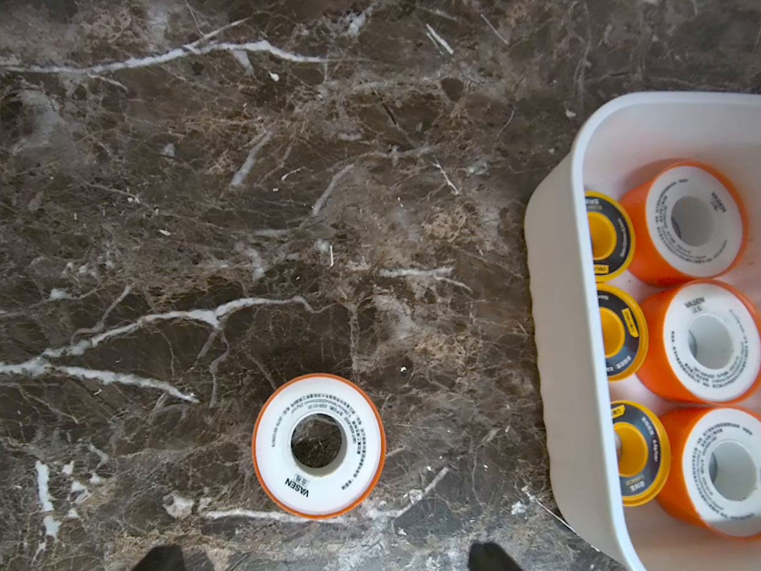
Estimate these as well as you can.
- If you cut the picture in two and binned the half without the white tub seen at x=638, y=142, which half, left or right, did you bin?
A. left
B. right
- A. left
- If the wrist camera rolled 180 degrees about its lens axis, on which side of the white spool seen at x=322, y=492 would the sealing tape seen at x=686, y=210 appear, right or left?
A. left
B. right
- A. left
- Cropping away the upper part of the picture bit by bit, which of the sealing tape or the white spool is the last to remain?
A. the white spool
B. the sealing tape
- A. the white spool
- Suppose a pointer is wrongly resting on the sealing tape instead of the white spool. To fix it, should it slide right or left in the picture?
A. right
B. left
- B. left
